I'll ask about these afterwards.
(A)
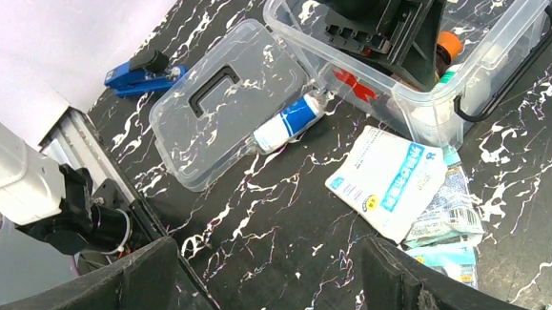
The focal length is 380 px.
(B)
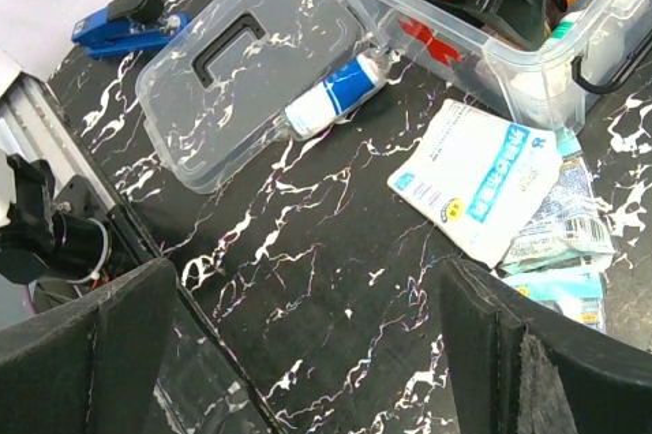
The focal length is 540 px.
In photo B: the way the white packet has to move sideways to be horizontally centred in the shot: left.
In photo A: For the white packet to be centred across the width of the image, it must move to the left.
